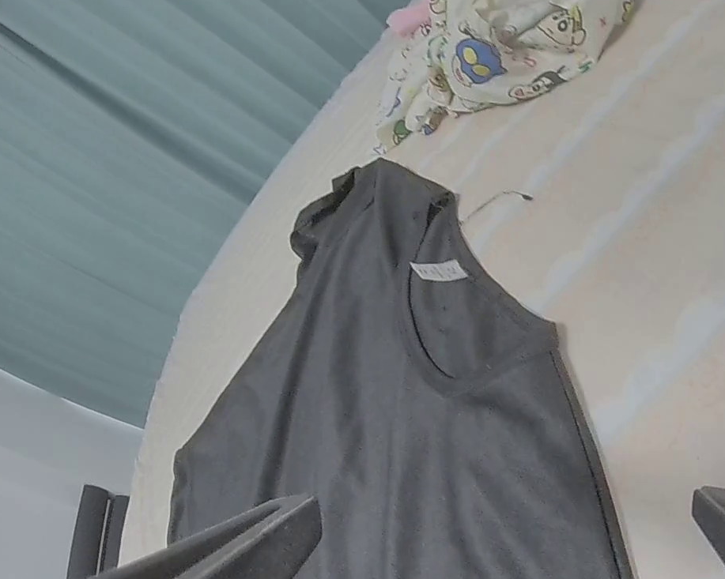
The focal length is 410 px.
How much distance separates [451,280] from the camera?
26.0 cm

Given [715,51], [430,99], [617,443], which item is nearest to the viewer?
[617,443]

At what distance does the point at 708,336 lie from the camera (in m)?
0.111

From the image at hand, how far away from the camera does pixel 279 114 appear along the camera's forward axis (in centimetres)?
162.1

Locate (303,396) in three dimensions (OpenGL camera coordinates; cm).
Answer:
(-5.4, -9.2, -36.2)

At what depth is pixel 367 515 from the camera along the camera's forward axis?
22.6 cm

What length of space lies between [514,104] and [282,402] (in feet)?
1.082

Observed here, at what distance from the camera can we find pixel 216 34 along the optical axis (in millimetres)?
1421

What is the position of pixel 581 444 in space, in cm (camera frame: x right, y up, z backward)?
(8.1, -6.1, -13.5)

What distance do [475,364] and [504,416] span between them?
0.126ft

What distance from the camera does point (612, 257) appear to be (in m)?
0.164

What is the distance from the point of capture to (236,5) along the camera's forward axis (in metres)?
1.367

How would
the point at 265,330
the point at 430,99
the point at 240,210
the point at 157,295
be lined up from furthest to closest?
1. the point at 157,295
2. the point at 240,210
3. the point at 265,330
4. the point at 430,99

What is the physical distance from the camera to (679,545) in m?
0.090

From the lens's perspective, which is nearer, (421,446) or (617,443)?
(617,443)

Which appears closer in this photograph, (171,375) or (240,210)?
(171,375)

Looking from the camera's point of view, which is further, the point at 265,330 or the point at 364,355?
the point at 265,330

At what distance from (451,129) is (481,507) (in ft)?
1.108

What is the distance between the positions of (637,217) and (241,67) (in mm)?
1676

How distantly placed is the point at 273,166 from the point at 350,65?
0.514 m

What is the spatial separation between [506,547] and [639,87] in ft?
0.867

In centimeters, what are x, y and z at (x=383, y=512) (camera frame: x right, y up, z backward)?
(0.6, -12.4, -21.6)

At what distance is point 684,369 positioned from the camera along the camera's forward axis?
114 mm
